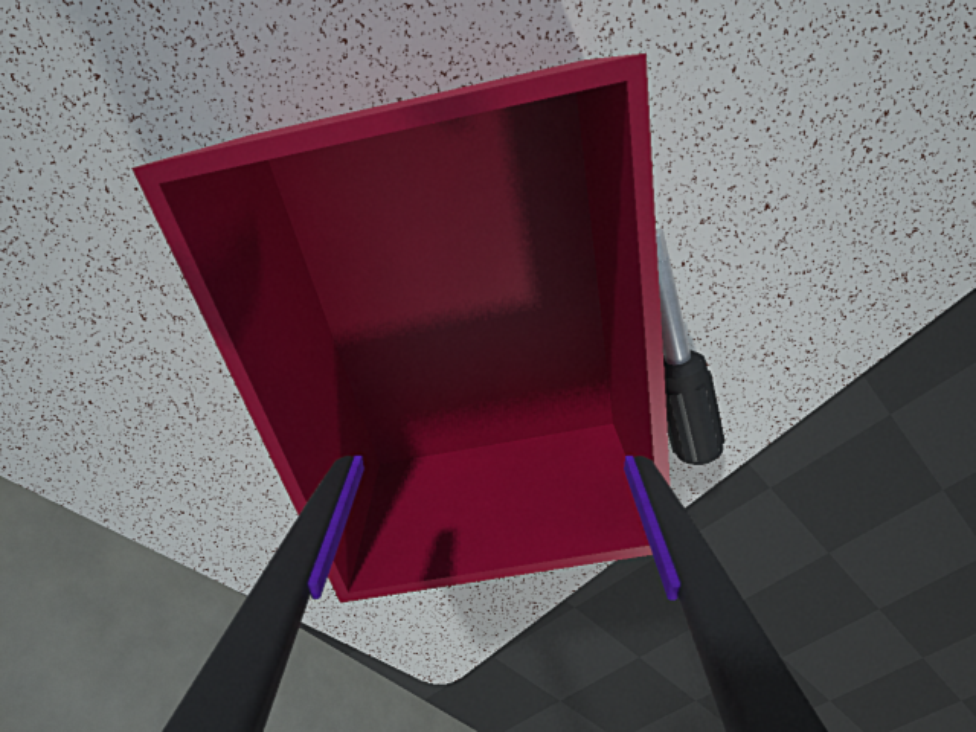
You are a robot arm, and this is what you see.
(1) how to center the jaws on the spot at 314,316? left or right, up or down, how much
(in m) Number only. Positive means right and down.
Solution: -0.065, -0.012
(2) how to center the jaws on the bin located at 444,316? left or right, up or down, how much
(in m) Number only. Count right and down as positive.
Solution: -0.019, -0.008
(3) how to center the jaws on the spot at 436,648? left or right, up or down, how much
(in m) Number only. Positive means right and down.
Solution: -0.031, 0.194
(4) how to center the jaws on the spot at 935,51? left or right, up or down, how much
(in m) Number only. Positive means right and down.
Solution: 0.140, -0.096
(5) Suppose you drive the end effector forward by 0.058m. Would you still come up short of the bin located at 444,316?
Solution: yes
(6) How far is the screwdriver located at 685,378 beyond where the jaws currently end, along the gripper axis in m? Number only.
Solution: 0.066
